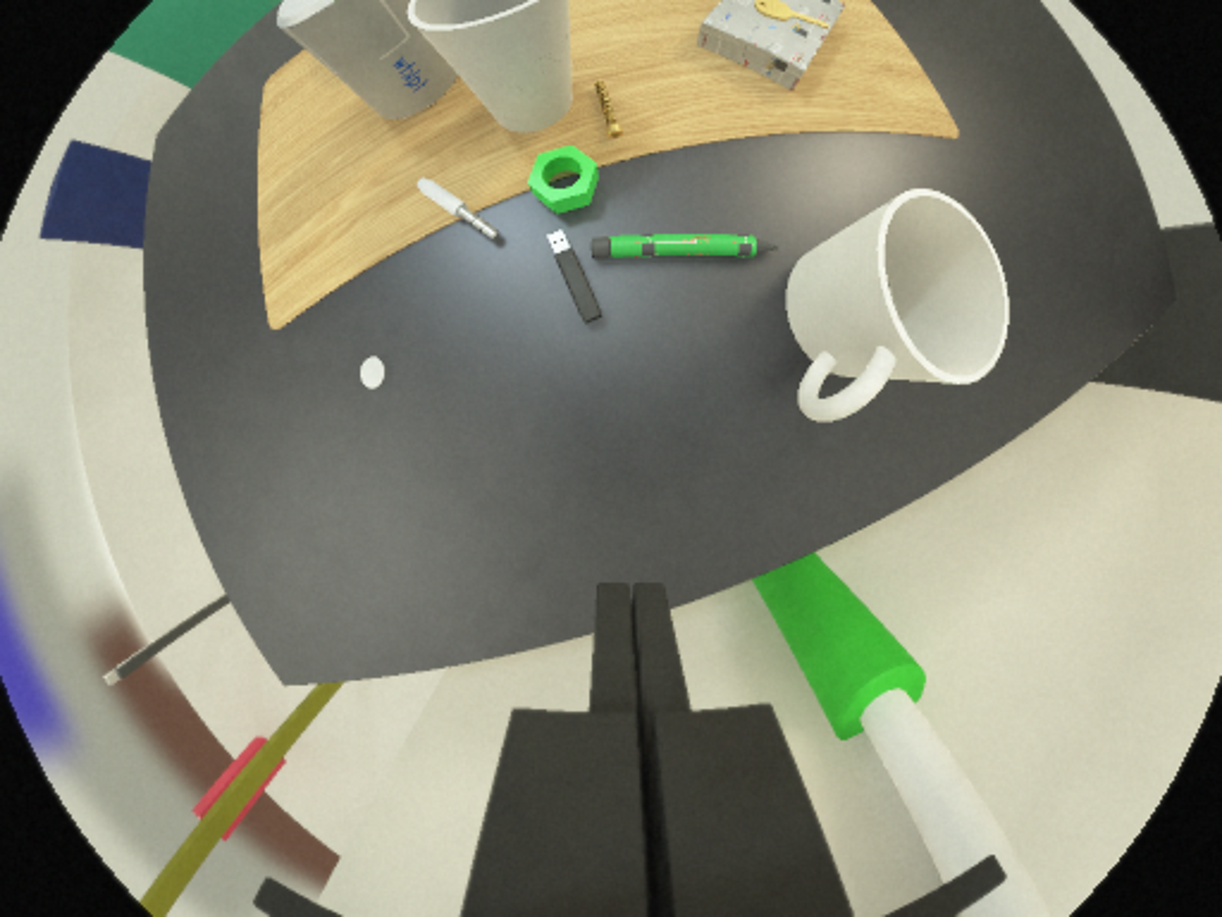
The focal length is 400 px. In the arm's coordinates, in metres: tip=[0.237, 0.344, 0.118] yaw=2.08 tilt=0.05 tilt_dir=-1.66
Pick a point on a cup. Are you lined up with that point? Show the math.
Cup: pixel (504, 53)
Spot straight below the gripper: (629, 486)
Gap right in the picture ≈ -0.055 m
Gap up in the picture ≈ 0.204 m
Picture right, in the arm's axes = (cos(yaw), sin(yaw)) = (cos(2.08), sin(2.08)) = (-0.487, 0.873)
Picture up, in the arm's axes = (-sin(yaw), cos(yaw)) = (-0.873, -0.487)
Move = gap right × picture right + gap up × picture up = -0.055 × (-0.487, 0.873) + 0.204 × (-0.873, -0.487) = (-0.151, -0.147) m
Goal = tip + move = (0.237, 0.344) + (-0.151, -0.147) = (0.086, 0.197) m
Distance to move = √((-0.151)² + (-0.147)²) = 0.211 m
Lined up (within 0.02 m)? 0.211 ≥ 0.02, so no
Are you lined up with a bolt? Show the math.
Bolt: pixel (607, 111)
Spot straight below the gripper: (629, 486)
Gap right in the picture ≈ -0.016 m
Gap up in the picture ≈ 0.218 m
Picture right, in the arm's axes = (cos(yaw), sin(yaw)) = (cos(2.08), sin(2.08)) = (-0.487, 0.873)
Picture up, in the arm's axes = (-sin(yaw), cos(yaw)) = (-0.873, -0.487)
Move = gap right × picture right + gap up × picture up = -0.016 × (-0.487, 0.873) + 0.218 × (-0.873, -0.487) = (-0.183, -0.120) m
Goal = tip + move = (0.237, 0.344) + (-0.183, -0.120) = (0.054, 0.224) m
Distance to move = √((-0.183)² + (-0.120)²) = 0.219 m
Lined up (within 0.02 m)? 0.219 ≥ 0.02, so no
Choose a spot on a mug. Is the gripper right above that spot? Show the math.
Mug: pixel (927, 294)
Spot straight below the gripper: (629, 486)
Gap right in the picture ≈ 0.159 m
Gap up in the picture ≈ 0.117 m
Picture right, in the arm's axes = (cos(yaw), sin(yaw)) = (cos(2.08), sin(2.08)) = (-0.487, 0.873)
Picture up, in the arm's axes = (-sin(yaw), cos(yaw)) = (-0.873, -0.487)
Move = gap right × picture right + gap up × picture up = 0.159 × (-0.487, 0.873) + 0.117 × (-0.873, -0.487) = (-0.180, 0.082) m
Goal = tip + move = (0.237, 0.344) + (-0.180, 0.082) = (0.057, 0.426) m
Distance to move = √((-0.180)² + 0.082²) = 0.198 m
Lined up (within 0.02 m)? 0.198 ≥ 0.02, so no
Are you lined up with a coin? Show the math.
Coin: pixel (373, 373)
Spot straight below the gripper: (629, 486)
Gap right in the picture ≈ -0.156 m
Gap up in the picture ≈ 0.065 m
Picture right, in the arm's axes = (cos(yaw), sin(yaw)) = (cos(2.08), sin(2.08)) = (-0.487, 0.873)
Picture up, in the arm's axes = (-sin(yaw), cos(yaw)) = (-0.873, -0.487)
Move = gap right × picture right + gap up × picture up = -0.156 × (-0.487, 0.873) + 0.065 × (-0.873, -0.487) = (0.019, -0.168) m
Goal = tip + move = (0.237, 0.344) + (0.019, -0.168) = (0.256, 0.176) m
Distance to move = √(0.019² + (-0.168)²) = 0.169 m
Lined up (within 0.02 m)? 0.169 ≥ 0.02, so no
